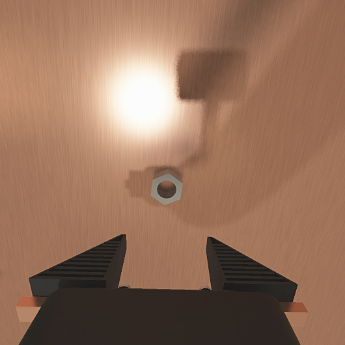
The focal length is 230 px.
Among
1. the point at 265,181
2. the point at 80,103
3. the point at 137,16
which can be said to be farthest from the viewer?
the point at 265,181

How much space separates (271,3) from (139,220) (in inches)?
10.04

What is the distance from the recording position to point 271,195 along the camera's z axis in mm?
262

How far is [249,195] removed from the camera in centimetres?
26.2

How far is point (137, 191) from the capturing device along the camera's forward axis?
0.850 ft

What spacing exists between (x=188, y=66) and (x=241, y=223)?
0.187 metres

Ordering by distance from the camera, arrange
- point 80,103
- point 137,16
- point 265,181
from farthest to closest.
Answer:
point 265,181 → point 80,103 → point 137,16

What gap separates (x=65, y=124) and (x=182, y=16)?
154 mm

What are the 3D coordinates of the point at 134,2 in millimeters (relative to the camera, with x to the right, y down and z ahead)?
(-34, -150, 199)

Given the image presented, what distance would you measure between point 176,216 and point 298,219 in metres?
0.147

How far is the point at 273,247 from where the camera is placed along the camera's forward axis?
28.6 centimetres

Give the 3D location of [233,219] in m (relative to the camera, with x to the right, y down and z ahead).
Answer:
(0.073, 0.056, 0.272)

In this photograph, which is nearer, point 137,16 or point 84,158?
point 137,16

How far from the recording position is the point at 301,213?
270 millimetres

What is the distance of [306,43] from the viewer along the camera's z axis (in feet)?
0.689

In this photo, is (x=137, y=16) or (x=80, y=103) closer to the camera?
(x=137, y=16)

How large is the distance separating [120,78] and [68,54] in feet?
0.167

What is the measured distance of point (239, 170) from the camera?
251 millimetres

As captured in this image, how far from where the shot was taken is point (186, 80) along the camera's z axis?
0.724ft

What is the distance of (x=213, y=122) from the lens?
23.4 cm

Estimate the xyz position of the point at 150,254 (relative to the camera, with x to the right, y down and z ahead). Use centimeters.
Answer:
(-2.7, 10.4, 28.8)

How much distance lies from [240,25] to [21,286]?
0.400 m
